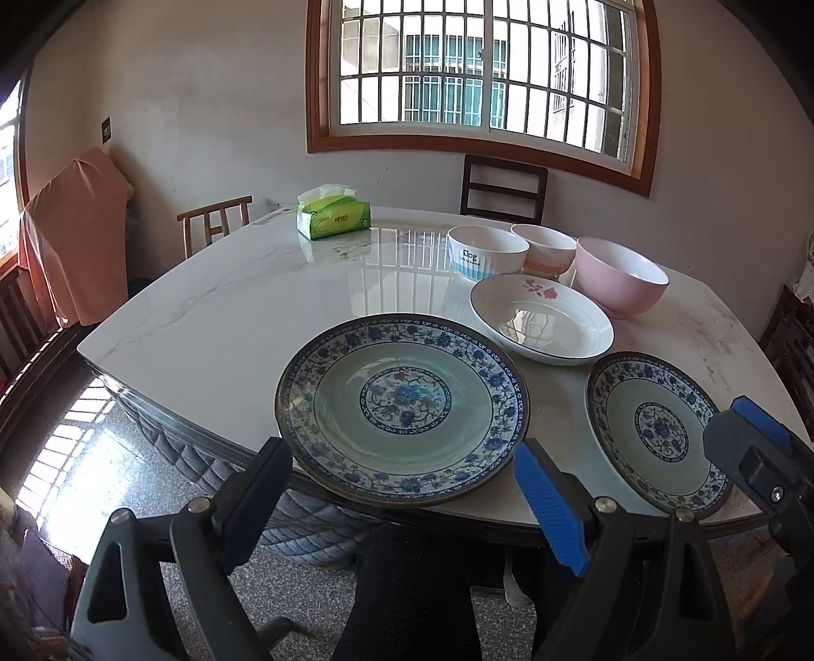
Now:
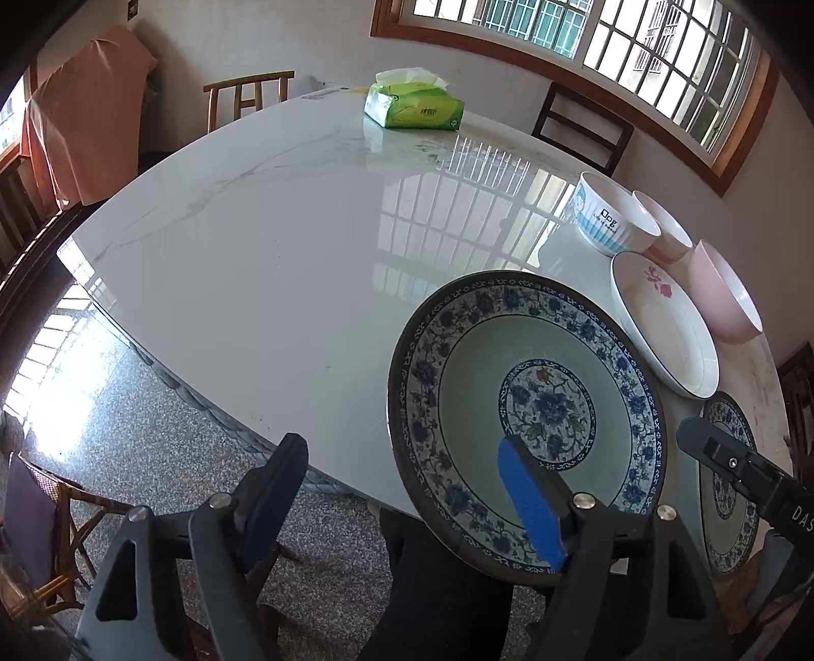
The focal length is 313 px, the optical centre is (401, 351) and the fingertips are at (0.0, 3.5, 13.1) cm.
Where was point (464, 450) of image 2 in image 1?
[331, 424]
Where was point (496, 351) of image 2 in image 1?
[362, 367]
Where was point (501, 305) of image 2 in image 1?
[366, 339]
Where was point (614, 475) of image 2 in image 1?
[474, 433]
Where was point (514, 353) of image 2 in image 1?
[377, 366]
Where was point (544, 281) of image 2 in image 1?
[402, 316]
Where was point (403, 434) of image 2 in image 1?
[286, 421]
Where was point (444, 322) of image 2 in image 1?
[321, 355]
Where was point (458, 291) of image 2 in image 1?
[331, 335]
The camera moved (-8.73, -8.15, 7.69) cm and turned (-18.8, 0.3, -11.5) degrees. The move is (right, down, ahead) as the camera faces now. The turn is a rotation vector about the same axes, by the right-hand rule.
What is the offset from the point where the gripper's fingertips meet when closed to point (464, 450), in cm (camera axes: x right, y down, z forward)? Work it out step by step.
Match in image 1: (331, 424)
Lens distortion: small
Corrected for the turn = (331, 424) rotated by (18.8, -0.3, 11.5) degrees = (328, 305)
Disparity in y = 305 - 450 = -145 px
Pixels from centre = 305 - 351 = -46 px
Depth = (focal length * move down - pixels from centre * move ahead) / disparity = (313 * (-8.15) - (-46) * 7.69) / (-145) = (-2550.95 - (-353.74)) / (-145) = -2197.21 / (-145) = 15.2 cm
Right of the camera ≈ 3.2 cm
Down from the camera ≈ 5.0 cm
From the fingertips = (right, down, depth) - fingertips = (3.2, 5.0, 15.2) - (0.0, 3.5, 13.1) = (3.2, 1.5, 2.1) cm
Would closing now pinch that exact spot? no
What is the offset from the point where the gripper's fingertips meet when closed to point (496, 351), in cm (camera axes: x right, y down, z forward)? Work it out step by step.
Match in image 1: (362, 367)
Lens distortion: small
Corrected for the turn = (362, 367) rotated by (18.8, -0.3, 11.5) degrees = (367, 254)
Disparity in x = 367 - 496 = -129 px
Pixels from centre = 367 - 401 = -34 px
Depth = (focal length * move right - pixels from centre * move ahead) / disparity = (313 * (-8.73) - (-34) * 7.69) / (-129) = (-2732.49 - (-261.46)) / (-129) = -2471.03 / (-129) = 19.2 cm
Right of the camera ≈ 6.0 cm
Down from the camera ≈ 0.0 cm
From the fingertips = (right, down, depth) - fingertips = (6.0, 0.0, 19.2) - (0.0, 3.5, 13.1) = (6.0, -3.5, 6.1) cm
Would closing now pinch that exact spot? no
